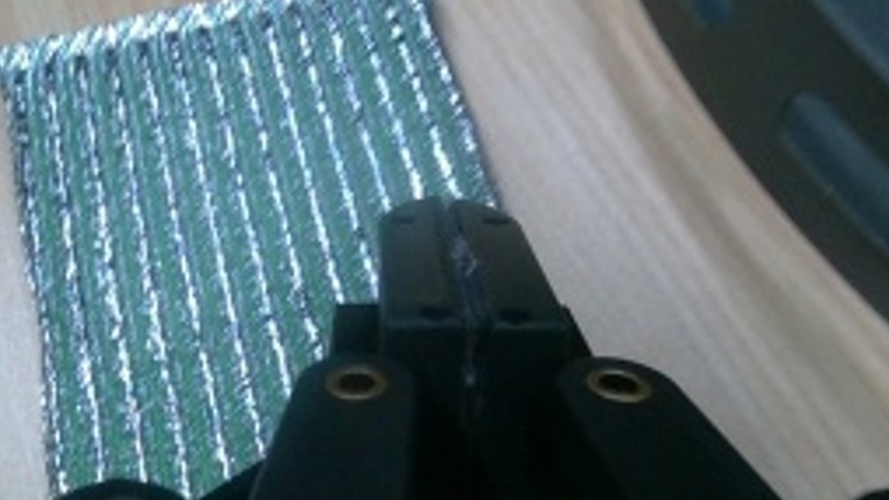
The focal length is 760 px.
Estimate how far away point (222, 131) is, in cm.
15.9
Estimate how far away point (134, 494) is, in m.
0.06
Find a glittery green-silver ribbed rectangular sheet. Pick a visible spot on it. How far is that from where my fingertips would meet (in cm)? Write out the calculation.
Where the fingertips would meet: pixel (426, 274), depth ≈ 11.2 cm
Glittery green-silver ribbed rectangular sheet: pixel (236, 120), depth ≈ 16.0 cm
Forward = object depth − fingertip depth = 16.0 − 11.2 = 4.8 cm
Right of the fingertips ≈ -3.6 cm
Down from the fingertips ≈ -3.0 cm
Straight-line distance = √(forward² + right² + down²) = √(4.8² + (-3.6)² + (-3.0)²) = 6.7 cm
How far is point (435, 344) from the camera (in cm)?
7.9
